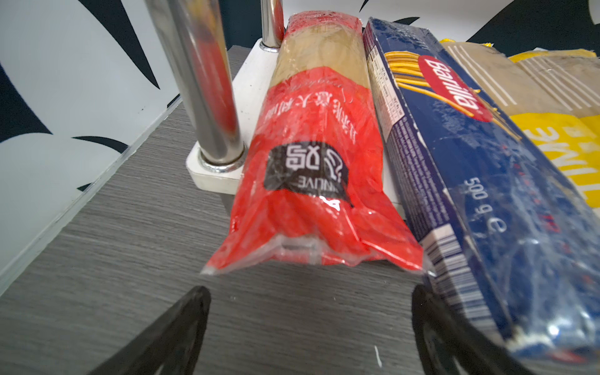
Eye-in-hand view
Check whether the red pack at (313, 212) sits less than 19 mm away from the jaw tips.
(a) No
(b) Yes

a

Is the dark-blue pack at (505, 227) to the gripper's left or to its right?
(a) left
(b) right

b

